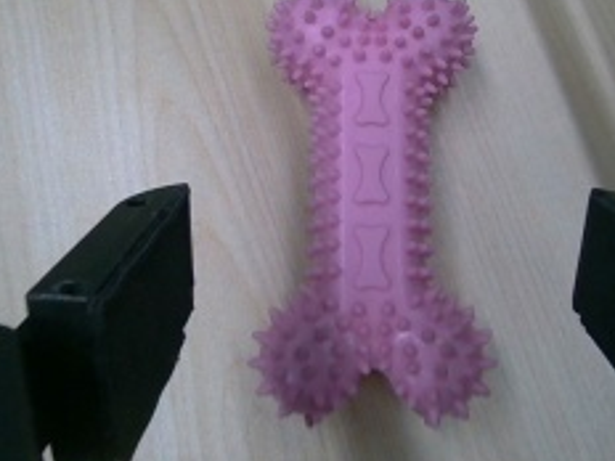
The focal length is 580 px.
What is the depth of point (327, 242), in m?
0.142
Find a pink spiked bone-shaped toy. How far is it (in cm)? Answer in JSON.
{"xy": [369, 64], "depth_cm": 15.4}
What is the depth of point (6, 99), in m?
0.182
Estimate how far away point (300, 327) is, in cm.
13.5
